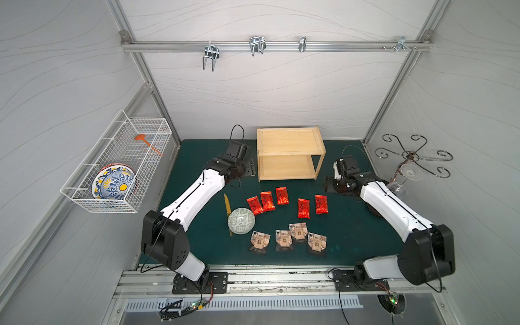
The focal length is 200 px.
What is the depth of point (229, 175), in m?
0.591
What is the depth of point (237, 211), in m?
0.892
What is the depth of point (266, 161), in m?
1.113
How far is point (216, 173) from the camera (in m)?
0.566
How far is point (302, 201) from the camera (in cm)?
95.8
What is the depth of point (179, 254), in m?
0.445
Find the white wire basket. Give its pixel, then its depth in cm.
(116, 176), 63.6 cm
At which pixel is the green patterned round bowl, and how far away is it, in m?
(241, 220), 0.902 m
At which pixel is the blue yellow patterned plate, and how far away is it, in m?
(114, 181), 0.632 m
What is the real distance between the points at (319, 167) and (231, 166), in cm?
53.2
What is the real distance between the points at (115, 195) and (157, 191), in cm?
43.8
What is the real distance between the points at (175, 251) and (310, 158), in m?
0.855
